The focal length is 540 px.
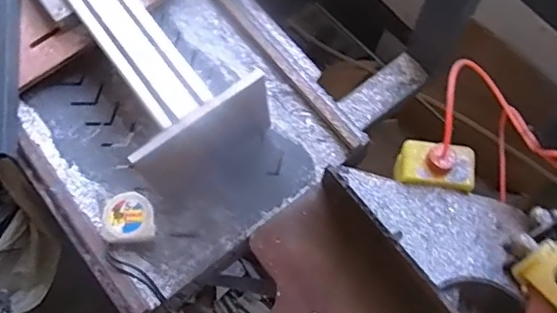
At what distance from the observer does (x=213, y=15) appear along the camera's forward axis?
0.86 m

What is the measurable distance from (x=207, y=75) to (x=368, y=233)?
0.35 metres

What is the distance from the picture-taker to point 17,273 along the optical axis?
0.91m

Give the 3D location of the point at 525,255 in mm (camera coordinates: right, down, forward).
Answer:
(191, 77, 408)

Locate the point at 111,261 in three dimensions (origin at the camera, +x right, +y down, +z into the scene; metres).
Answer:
(-0.219, 0.138, 0.720)

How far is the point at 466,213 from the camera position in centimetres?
73.0

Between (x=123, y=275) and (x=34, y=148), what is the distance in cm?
23.3

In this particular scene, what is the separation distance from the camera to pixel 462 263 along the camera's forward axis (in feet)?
2.23

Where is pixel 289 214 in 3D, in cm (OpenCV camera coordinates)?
(1.6, 8.0, 73.9)

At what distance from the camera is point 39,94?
82.6cm

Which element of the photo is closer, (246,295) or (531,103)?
(531,103)

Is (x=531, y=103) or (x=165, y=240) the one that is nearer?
(x=165, y=240)

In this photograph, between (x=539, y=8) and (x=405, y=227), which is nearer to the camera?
(x=539, y=8)

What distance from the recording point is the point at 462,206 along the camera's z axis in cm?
73.5

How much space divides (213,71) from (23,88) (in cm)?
26.9

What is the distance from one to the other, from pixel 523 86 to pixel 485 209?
0.42 m

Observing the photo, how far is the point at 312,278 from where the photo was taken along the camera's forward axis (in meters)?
0.71

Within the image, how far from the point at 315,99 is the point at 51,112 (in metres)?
0.39

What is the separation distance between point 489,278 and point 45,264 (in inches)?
27.72

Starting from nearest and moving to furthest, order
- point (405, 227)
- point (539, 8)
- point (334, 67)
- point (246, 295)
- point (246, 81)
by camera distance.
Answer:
point (539, 8), point (246, 81), point (405, 227), point (246, 295), point (334, 67)

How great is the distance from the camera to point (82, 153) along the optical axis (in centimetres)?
79.3

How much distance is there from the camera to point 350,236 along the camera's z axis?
27.65 inches

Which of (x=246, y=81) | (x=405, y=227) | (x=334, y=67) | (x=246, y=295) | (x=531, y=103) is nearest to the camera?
(x=246, y=81)
